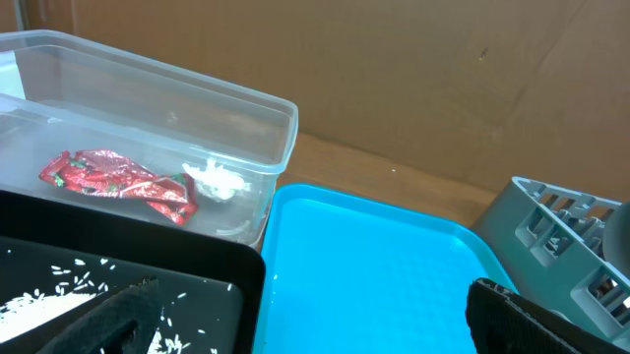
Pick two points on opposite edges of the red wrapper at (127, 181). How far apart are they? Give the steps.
Real size ~ 12.8 cm
Opposite edges: (56, 159), (196, 203)
Size in pixels = sqrt((196 - 56)**2 + (203 - 159)**2) = 147 px
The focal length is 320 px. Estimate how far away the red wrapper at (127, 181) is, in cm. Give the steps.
Distance = focal length * real size / size in pixels = 320 * 12.8 / 147 = 27.9 cm
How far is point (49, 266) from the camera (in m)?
0.24
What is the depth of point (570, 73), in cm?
54.0
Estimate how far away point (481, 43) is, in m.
0.52
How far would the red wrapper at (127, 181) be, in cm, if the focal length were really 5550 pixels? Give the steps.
Distance = focal length * real size / size in pixels = 5550 * 12.8 / 147 = 483.3 cm
